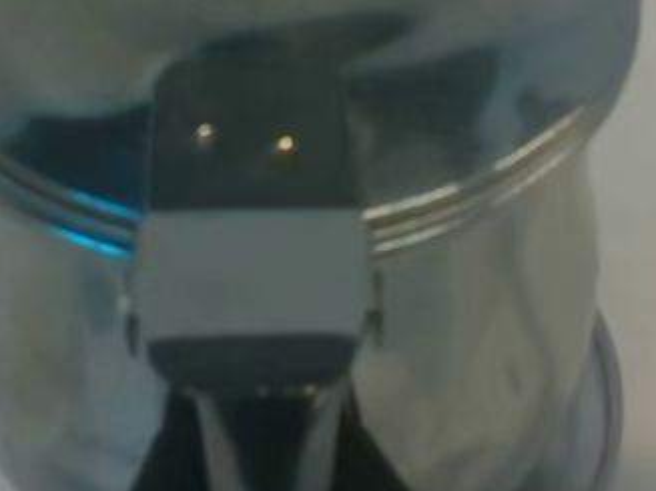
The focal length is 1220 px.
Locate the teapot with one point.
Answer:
(263, 53)

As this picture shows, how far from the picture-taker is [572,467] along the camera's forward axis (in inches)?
8.87

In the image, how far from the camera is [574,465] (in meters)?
0.23

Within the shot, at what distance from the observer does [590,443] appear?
228 millimetres

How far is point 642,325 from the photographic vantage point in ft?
0.80
